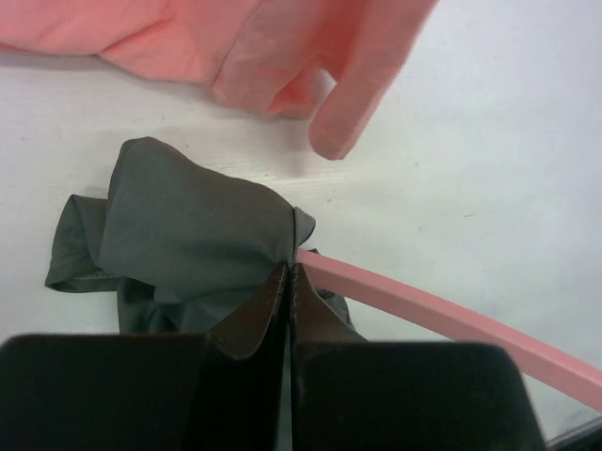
> Need depth of the surface at x=338, y=102 from the camera. Reply in plain English.
Roughly 22.6 centimeters from the viewpoint.
> What's the camera depth reading for the dark grey t-shirt at x=188, y=225? Reply in plain English.
15.8 centimeters, roughly.
> Estimate the camera's range to the surface at x=45, y=170. Reply in plain English.
Close to 26.3 centimeters.
> Who's farther from the camera here, the surface at x=224, y=164 or the white tabletop at x=489, y=188? Reply in plain English.
My answer is the white tabletop at x=489, y=188.
> In this picture, how far from the camera is the surface at x=340, y=118? Reply in plain English.
Maybe 23.6 centimeters.
> What's the camera's distance to the surface at x=180, y=110? Reply in plain English.
The depth is 29.4 centimeters.
> More than 10 centimeters between the camera and the surface at x=133, y=232? (Y/N)
Y.
